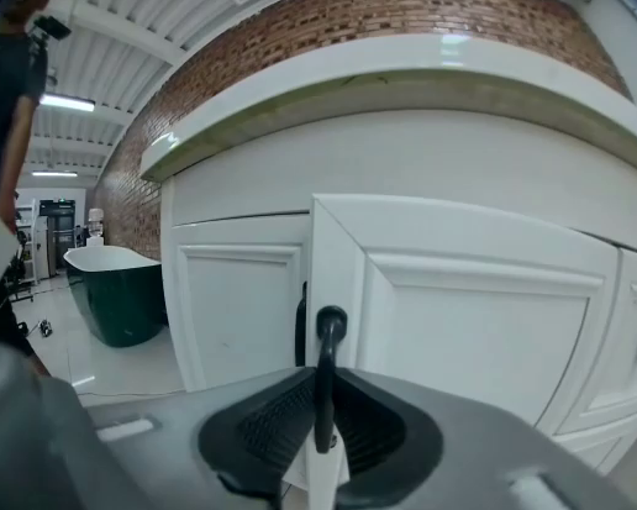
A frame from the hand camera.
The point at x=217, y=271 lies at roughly 22 centimeters from the camera.
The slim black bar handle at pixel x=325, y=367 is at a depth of 9 centimeters.
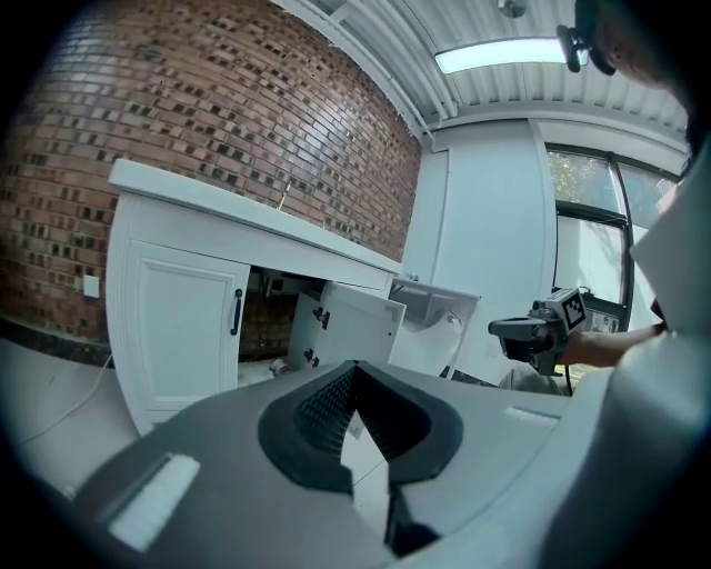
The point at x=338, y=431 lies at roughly 8 centimeters from the camera.
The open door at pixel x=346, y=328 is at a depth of 50 centimeters.
